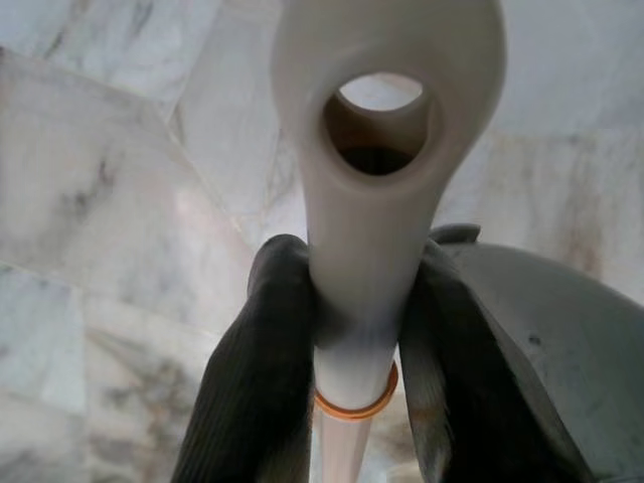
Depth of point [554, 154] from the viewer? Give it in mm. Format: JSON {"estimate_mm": 616}
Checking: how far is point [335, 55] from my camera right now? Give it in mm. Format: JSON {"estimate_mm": 73}
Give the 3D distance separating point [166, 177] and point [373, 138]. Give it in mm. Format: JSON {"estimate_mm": 625}
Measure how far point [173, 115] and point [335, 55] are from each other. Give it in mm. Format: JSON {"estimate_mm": 616}
